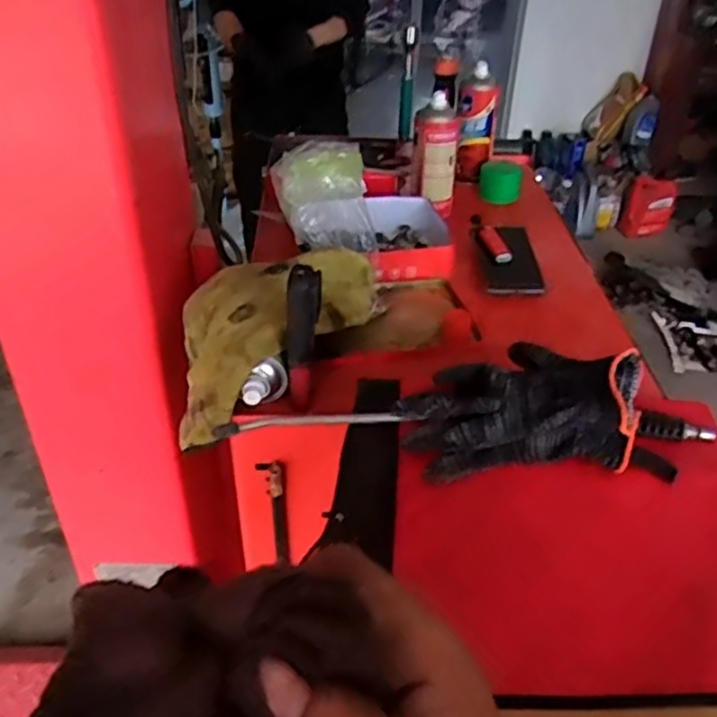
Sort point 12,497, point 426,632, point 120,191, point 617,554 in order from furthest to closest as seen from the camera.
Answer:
point 12,497 → point 120,191 → point 617,554 → point 426,632

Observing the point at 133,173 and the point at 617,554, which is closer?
the point at 617,554

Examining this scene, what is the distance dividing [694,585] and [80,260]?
0.634 meters

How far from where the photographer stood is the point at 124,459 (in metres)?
0.893

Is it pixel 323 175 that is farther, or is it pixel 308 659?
pixel 323 175

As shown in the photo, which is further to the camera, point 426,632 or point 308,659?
point 426,632

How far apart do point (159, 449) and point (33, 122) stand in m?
0.406

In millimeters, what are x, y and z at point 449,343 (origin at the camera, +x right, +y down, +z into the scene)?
(106, -17, 829)

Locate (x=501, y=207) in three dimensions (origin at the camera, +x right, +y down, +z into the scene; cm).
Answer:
(22.6, -23.9, 113.4)

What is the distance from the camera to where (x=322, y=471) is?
28.78 inches

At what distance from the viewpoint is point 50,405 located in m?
0.846

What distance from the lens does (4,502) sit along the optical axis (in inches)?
75.79

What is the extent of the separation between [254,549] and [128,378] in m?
0.245

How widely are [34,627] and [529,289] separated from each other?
1506 millimetres

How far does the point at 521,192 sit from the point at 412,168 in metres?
0.186

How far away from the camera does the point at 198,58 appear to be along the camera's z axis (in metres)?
2.679

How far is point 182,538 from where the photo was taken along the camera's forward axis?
99.2 cm

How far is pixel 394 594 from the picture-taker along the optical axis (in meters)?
0.216

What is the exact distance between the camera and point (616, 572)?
523mm

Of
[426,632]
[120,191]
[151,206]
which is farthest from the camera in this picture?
[151,206]

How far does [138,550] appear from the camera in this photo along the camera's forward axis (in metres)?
1.003

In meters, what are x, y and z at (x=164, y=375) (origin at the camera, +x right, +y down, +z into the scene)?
(-0.226, 0.019, 0.832)

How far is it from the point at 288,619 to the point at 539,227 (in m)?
0.984
